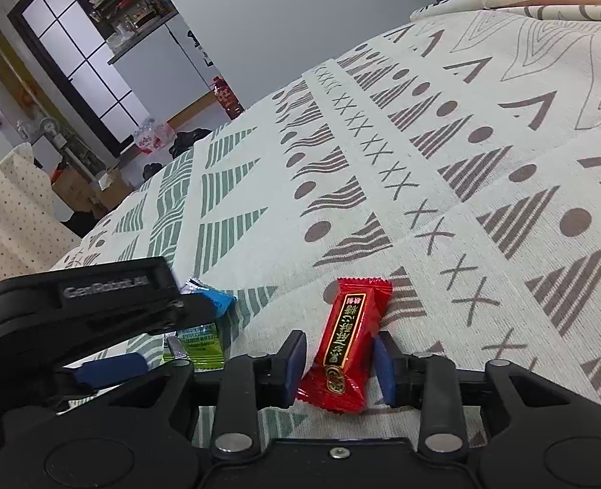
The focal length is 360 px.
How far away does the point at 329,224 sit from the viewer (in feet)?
0.708

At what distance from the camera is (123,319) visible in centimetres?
11.8

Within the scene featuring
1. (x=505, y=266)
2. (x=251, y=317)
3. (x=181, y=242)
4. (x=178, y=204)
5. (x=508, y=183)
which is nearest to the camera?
(x=505, y=266)

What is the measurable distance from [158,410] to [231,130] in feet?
1.300

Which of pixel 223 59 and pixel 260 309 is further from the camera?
pixel 223 59

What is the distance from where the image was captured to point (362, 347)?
5.03 inches

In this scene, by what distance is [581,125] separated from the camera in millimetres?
150

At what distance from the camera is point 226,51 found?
3.949ft

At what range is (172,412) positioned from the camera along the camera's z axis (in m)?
0.066

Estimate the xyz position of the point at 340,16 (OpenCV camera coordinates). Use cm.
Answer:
(12.5, -85.3, 113.6)

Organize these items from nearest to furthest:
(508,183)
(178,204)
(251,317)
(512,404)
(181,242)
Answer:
(512,404) → (508,183) → (251,317) → (181,242) → (178,204)

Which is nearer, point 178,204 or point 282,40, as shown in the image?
point 178,204

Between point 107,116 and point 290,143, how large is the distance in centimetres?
310.7

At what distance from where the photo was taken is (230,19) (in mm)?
1117

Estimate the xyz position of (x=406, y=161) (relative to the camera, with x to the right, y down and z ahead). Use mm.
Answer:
(66, -53, 215)

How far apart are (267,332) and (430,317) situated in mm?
87

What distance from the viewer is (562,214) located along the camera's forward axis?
0.132m

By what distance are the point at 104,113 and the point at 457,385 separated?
3351 millimetres

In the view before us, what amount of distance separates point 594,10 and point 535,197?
0.202 m

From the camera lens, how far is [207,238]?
11.21 inches

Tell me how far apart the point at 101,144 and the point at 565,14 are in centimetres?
338.8

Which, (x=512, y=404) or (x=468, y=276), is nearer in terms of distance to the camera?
(x=512, y=404)

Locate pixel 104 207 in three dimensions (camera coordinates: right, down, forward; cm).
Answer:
(-111.4, -21.1, 180.0)
